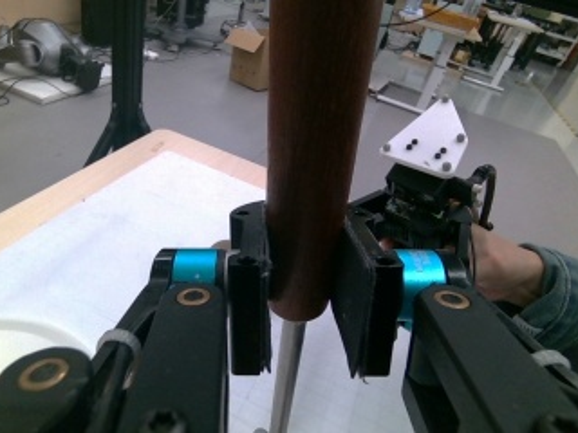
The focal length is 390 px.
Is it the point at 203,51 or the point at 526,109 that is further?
the point at 526,109

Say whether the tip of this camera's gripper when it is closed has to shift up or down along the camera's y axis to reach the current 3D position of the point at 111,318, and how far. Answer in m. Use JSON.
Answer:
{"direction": "down", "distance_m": 0.095}

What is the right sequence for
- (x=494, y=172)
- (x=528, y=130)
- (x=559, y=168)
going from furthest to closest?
(x=528, y=130)
(x=559, y=168)
(x=494, y=172)

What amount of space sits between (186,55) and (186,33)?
1.553ft

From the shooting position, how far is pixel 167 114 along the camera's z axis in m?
2.264

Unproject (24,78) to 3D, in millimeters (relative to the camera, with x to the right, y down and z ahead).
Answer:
(-1473, -770, 2065)

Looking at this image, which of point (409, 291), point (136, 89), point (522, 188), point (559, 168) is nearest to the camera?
point (409, 291)

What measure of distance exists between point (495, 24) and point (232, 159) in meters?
5.191

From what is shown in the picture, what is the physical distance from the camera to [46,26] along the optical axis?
212.0cm

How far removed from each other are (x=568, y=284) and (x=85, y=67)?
2418 millimetres

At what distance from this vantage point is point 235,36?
277.6 cm

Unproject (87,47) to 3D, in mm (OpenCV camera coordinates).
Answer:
(-1229, -1031, 2293)

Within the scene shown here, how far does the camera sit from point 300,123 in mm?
77

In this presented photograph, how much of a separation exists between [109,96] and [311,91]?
8.176 ft

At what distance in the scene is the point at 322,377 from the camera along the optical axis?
393 mm

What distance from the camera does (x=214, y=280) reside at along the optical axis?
0.269ft

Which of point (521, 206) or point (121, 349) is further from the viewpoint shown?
point (521, 206)

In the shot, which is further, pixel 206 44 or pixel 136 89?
pixel 206 44

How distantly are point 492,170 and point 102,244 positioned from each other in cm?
40.9

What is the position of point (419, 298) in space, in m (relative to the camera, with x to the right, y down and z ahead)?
(0.024, 0.015, 0.073)

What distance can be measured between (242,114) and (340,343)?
226.8cm

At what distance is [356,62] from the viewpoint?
2.83 inches

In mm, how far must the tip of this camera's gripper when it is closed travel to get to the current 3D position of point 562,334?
327

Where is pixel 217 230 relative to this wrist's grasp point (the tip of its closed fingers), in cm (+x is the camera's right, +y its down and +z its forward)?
(-10.0, 1.1, 42.0)

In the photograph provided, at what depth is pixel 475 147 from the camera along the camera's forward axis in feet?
10.143

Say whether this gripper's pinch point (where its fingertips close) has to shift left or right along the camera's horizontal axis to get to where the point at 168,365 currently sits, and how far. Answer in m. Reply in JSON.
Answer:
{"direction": "left", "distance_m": 0.018}

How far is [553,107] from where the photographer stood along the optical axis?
4774 mm
